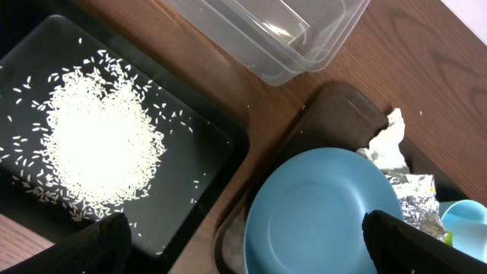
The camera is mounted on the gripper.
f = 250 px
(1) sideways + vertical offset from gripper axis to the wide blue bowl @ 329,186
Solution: 11.0 cm to the right, 12.8 cm down
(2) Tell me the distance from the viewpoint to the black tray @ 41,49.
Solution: 25.6 cm
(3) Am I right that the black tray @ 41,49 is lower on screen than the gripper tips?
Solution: no
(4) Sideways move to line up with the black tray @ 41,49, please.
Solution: 21.4 cm to the left
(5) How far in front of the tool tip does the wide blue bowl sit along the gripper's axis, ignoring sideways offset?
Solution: 19.2 cm
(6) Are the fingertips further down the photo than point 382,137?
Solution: yes
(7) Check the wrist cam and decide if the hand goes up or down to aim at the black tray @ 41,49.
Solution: up
